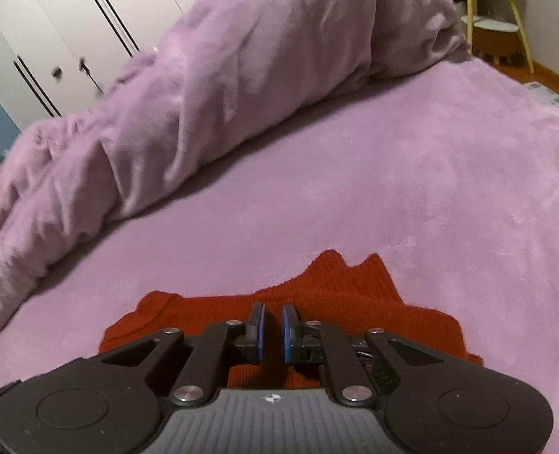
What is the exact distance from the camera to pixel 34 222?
0.321m

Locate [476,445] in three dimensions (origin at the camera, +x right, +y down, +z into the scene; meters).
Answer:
(0.037, 0.040, 0.031)

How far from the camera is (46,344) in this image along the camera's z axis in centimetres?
27.5

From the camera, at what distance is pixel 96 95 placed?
4.991 ft

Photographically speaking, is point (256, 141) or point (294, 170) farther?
point (256, 141)

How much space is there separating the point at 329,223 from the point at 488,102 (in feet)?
0.779

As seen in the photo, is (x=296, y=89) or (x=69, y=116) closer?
(x=296, y=89)

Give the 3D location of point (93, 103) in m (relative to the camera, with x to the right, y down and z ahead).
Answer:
(-1.286, -0.887, 1.548)

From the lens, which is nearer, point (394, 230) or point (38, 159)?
point (394, 230)

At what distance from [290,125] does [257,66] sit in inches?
3.53

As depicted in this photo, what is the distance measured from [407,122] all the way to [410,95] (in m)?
0.061

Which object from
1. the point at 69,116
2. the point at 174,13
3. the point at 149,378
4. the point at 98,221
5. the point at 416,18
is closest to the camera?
the point at 149,378

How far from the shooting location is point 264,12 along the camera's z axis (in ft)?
0.808

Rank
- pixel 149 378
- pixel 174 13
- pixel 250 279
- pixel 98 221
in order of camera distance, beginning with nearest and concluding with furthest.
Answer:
pixel 149 378 → pixel 250 279 → pixel 98 221 → pixel 174 13

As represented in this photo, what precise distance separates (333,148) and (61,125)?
2.316ft

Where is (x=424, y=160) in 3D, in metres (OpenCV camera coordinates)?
(0.122, -0.057, 0.214)

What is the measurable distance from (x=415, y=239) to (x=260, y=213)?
0.138 meters

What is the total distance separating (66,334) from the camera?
0.268 m

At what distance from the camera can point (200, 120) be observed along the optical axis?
0.985 feet

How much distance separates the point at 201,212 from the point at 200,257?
2.63 inches

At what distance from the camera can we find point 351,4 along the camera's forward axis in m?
0.239

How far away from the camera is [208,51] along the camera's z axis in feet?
0.897

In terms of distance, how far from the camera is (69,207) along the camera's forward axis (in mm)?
322
